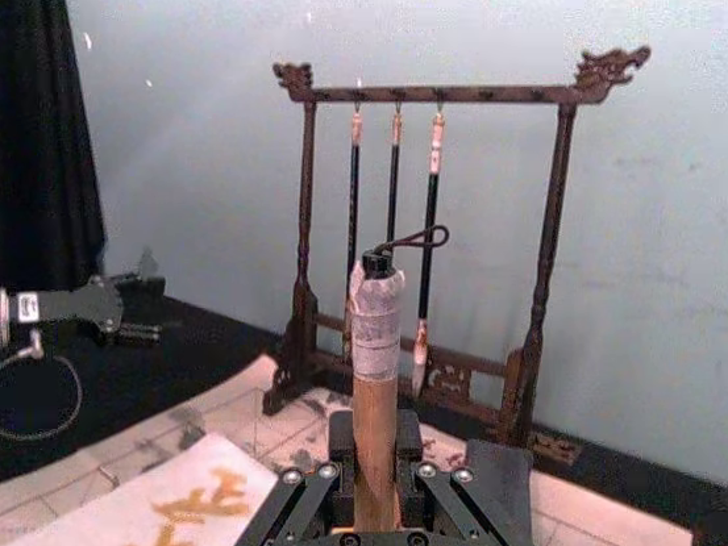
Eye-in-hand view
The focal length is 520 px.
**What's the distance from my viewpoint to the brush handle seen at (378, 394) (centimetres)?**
Somewhere near 14.0 centimetres.

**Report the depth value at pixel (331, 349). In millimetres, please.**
Pixel (331, 349) sits about 731 millimetres away.

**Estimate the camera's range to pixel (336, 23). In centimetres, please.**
About 62.4 centimetres from the camera.

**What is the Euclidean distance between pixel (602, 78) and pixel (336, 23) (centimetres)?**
It comes to 36.1 centimetres.

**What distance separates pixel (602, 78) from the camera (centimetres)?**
It's 37.9 centimetres away.

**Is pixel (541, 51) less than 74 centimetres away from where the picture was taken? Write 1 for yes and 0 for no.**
1

